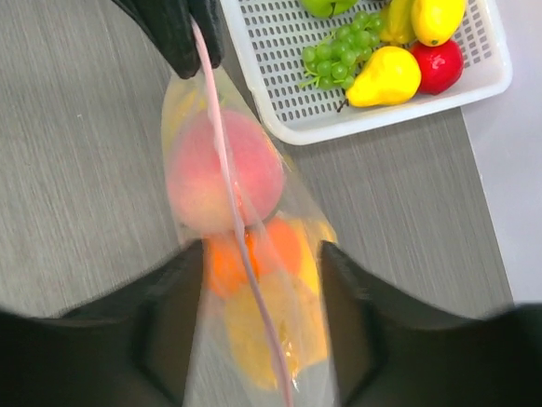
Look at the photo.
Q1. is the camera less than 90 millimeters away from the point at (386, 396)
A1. yes

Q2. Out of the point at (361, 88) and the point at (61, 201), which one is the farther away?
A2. the point at (361, 88)

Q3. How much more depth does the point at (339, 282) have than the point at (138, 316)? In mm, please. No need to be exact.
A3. 29 millimeters

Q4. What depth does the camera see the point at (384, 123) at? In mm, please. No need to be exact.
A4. 383 millimeters

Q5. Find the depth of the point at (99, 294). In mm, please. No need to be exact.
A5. 371 millimeters

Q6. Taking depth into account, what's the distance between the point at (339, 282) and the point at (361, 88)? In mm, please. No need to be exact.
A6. 400 millimeters

